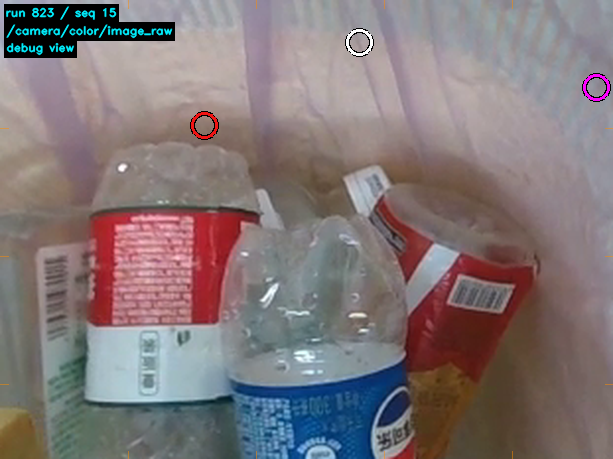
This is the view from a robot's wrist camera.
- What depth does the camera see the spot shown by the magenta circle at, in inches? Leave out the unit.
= 8
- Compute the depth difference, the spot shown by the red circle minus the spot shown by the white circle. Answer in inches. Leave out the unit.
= 2
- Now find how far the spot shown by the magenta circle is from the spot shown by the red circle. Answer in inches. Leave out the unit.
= 6
